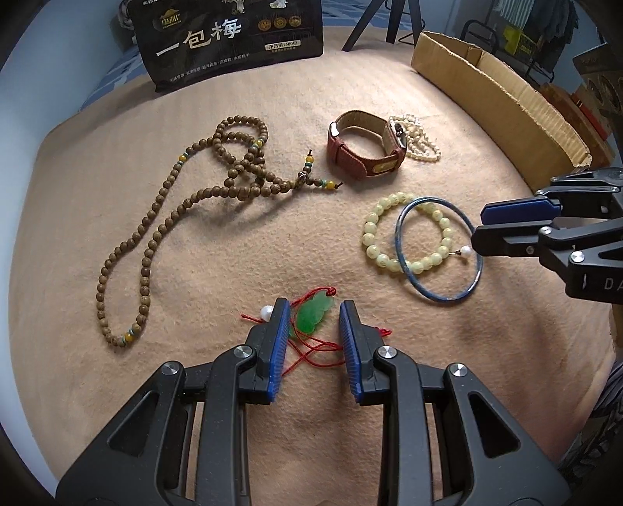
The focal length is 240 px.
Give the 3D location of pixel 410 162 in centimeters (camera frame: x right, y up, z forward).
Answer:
(7.9, 6.7, 17.3)

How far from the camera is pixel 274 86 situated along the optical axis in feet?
0.71

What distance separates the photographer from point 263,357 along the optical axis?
7.4 centimetres

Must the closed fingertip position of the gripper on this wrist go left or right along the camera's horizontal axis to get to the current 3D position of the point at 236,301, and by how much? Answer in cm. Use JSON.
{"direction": "left", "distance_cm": 4.2}

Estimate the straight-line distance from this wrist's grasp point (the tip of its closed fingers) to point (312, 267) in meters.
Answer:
0.02

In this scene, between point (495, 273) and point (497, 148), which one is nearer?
point (495, 273)

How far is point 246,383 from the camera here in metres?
0.07

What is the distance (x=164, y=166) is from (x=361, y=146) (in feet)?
0.54

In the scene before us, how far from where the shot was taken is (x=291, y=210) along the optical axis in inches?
5.94

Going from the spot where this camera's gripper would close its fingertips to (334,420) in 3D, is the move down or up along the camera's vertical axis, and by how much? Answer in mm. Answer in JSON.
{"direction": "down", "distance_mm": 59}

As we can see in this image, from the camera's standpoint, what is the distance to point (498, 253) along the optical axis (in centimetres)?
10.7

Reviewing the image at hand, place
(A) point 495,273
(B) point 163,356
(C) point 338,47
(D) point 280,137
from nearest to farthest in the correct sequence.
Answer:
1. (B) point 163,356
2. (A) point 495,273
3. (D) point 280,137
4. (C) point 338,47

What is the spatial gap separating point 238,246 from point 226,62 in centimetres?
25.9

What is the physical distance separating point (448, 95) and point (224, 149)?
10.79 inches

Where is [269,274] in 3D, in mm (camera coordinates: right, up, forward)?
(-24, -16, 133)

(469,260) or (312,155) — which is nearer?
(469,260)

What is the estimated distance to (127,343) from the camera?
0.11 metres

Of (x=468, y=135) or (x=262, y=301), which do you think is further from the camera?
(x=468, y=135)

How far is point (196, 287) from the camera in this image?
0.13 metres

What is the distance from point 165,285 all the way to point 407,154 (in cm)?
20.3

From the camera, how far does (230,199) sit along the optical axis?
15.4 cm

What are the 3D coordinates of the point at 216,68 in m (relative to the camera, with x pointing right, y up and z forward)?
(-0.123, 0.228, 0.228)

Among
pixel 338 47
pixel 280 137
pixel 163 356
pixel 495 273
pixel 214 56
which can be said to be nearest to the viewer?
pixel 163 356

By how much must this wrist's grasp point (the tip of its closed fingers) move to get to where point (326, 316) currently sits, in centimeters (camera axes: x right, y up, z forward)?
(0.8, -0.3, -0.6)

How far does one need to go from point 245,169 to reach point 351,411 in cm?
16.9

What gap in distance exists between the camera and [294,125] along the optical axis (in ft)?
0.61

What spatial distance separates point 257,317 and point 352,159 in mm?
114
